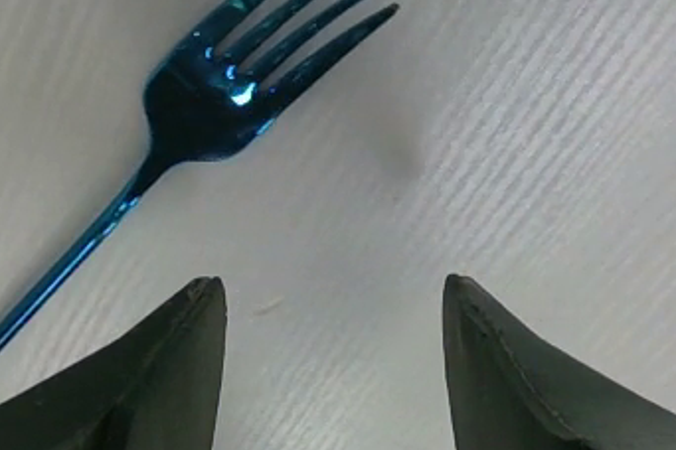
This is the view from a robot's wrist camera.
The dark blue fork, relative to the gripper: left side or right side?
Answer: Left.
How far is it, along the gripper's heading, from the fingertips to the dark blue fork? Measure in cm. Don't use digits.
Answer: Three centimetres.
